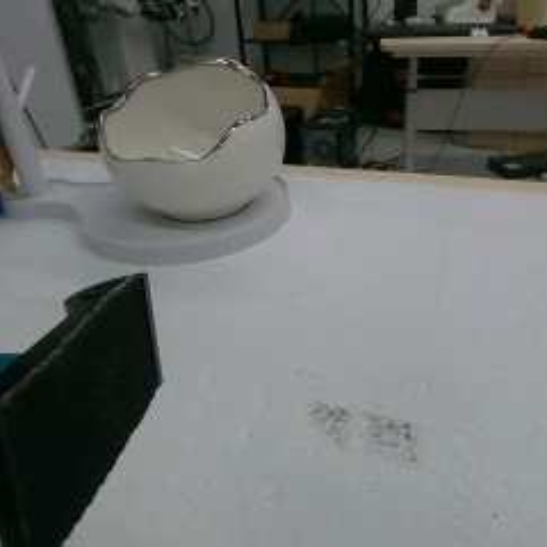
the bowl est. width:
125 millimeters.
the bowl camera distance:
415 millimeters.
